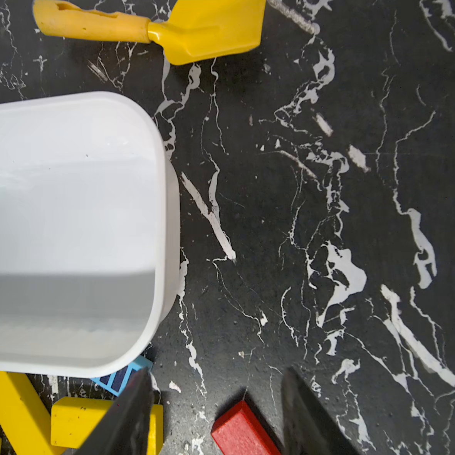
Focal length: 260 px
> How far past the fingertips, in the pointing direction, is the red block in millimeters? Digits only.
40
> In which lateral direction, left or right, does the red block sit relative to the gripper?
right
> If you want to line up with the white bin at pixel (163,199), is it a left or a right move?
left
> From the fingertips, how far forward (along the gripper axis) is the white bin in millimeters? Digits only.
80
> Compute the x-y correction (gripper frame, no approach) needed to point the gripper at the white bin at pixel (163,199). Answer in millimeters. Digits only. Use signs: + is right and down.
(-33, -37)
